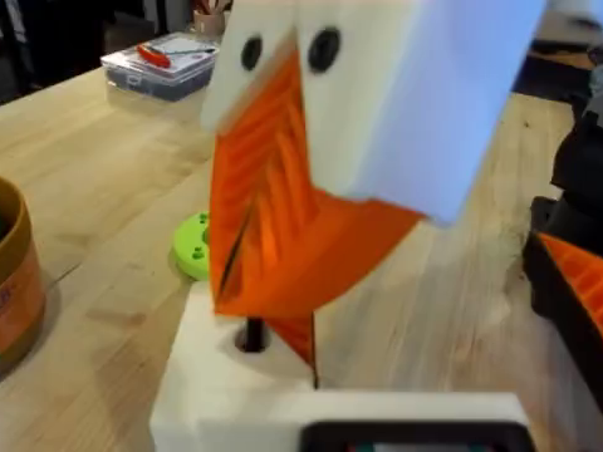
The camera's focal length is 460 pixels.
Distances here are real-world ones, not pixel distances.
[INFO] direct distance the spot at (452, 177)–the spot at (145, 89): 68.3 cm
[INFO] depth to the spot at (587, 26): 12.3 cm
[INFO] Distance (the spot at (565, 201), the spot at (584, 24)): 33.8 cm
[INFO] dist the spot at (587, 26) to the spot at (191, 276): 33.9 cm
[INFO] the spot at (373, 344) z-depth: 35.9 cm
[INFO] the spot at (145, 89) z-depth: 70.4 cm
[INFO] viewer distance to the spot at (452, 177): 11.0 cm
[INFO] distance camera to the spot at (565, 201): 41.5 cm
